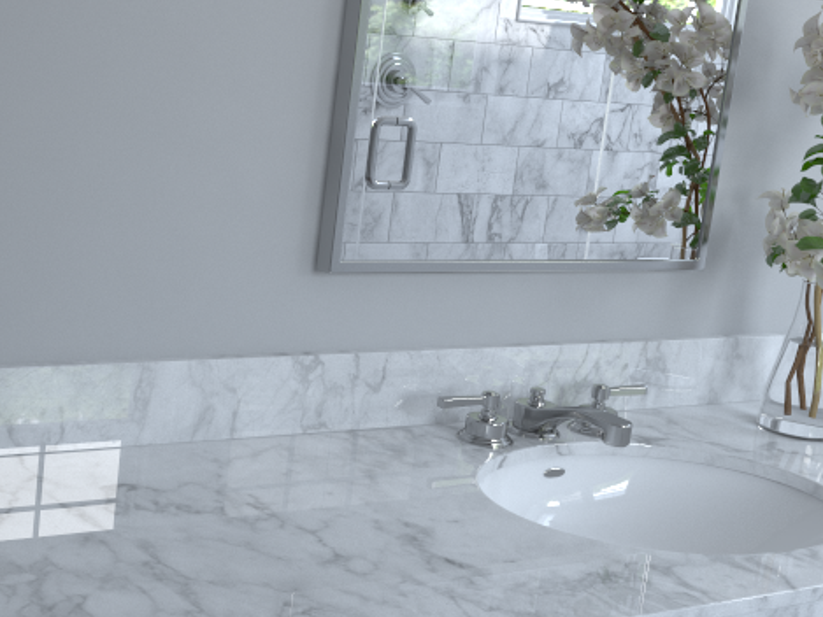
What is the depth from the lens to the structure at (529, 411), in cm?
219.7
